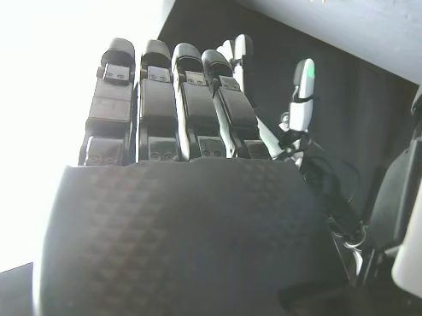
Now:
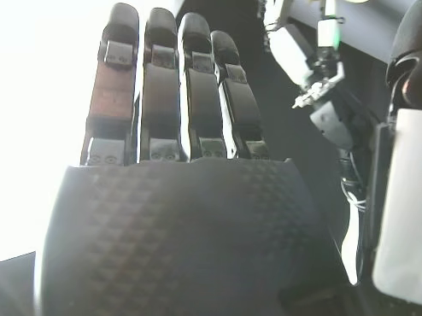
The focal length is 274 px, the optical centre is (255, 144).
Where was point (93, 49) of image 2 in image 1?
[82, 57]
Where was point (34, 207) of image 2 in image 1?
[25, 219]
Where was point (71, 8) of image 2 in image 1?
[58, 17]
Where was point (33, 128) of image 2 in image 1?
[22, 139]
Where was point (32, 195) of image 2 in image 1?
[22, 206]
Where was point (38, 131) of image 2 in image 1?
[27, 141]
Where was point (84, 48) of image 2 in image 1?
[72, 56]
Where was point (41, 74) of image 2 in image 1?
[29, 84]
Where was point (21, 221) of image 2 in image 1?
[12, 234]
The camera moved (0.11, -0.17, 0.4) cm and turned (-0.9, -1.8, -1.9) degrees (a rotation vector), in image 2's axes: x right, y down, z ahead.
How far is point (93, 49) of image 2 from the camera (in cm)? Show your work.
Same point in image 1: (82, 57)
Lens distortion: too large to triangulate
Depth by eye ≈ 52.0 cm
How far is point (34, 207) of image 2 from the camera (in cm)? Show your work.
Same point in image 1: (25, 219)
Lens distortion: too large to triangulate
Depth by eye ≈ 55.4 cm
